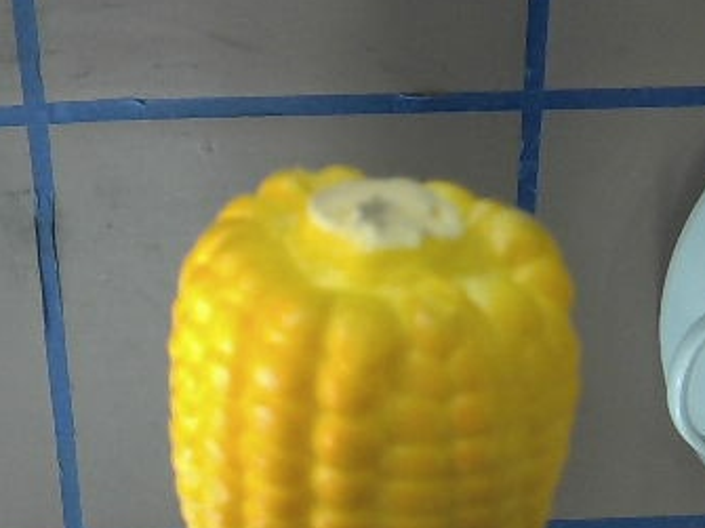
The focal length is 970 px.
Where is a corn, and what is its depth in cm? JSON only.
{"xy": [375, 346], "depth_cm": 10.5}
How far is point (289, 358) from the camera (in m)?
0.106
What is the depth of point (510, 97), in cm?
47.0
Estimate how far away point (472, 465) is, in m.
0.110
